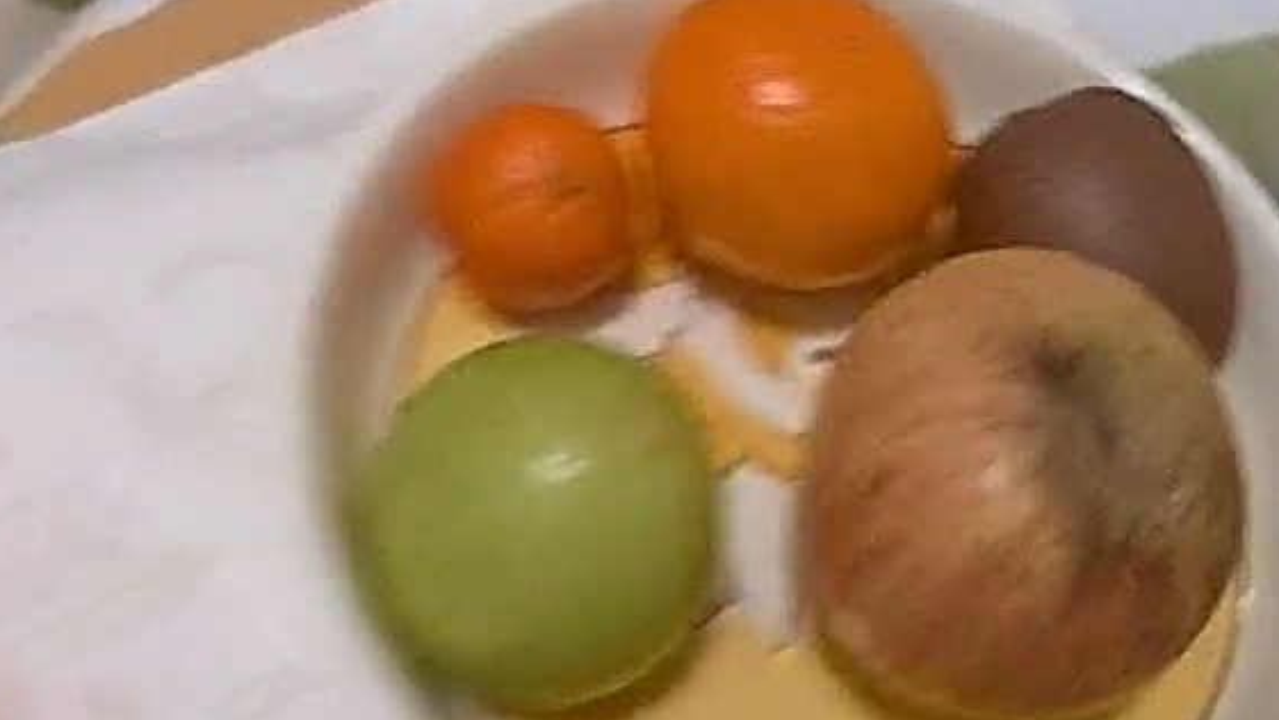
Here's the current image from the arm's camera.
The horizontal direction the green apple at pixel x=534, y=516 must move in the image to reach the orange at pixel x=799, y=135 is right.
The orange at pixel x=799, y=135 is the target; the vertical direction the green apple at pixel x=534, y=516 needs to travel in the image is up.
